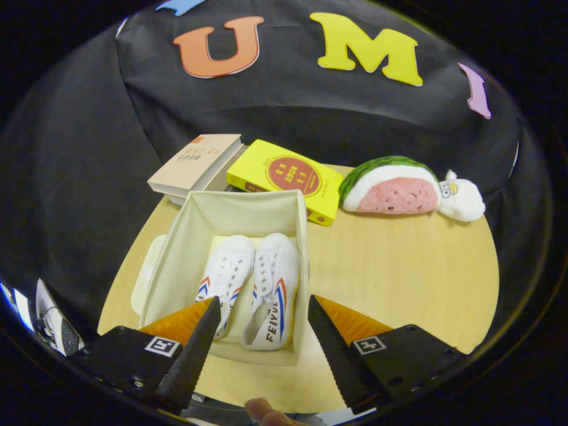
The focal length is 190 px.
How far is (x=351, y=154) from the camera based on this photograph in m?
0.610

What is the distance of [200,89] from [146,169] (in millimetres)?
510

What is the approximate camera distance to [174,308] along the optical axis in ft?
0.711

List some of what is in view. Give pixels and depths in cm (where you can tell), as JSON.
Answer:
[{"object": "storage box", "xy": [180, 248], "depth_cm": 25.8}, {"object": "yellow book", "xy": [287, 177], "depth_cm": 43.2}, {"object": "flat pale panel", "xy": [144, 278], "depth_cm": 32.6}, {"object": "watermelon plush", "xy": [393, 186], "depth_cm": 37.2}, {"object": "round wooden table", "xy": [405, 278], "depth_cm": 32.1}, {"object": "small white plush", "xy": [461, 198]}]

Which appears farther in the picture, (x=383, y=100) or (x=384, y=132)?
(x=384, y=132)

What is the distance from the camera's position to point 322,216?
40.7 centimetres

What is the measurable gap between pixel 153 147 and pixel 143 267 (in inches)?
26.90

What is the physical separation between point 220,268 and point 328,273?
0.665 ft

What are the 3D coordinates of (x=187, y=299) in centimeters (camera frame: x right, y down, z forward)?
(-15.8, 16.5, 25.5)

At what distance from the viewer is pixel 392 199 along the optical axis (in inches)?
15.25

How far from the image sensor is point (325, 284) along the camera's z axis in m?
0.332

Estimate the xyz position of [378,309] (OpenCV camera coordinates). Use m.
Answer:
(0.183, 0.203, 0.282)

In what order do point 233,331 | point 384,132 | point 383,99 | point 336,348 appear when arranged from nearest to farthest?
point 336,348 < point 233,331 < point 383,99 < point 384,132

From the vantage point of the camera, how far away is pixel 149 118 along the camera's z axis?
56.1 cm

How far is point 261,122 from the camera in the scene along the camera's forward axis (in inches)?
22.44

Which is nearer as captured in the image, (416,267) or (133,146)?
(416,267)

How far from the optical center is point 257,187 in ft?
1.323

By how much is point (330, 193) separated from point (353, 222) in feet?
0.314
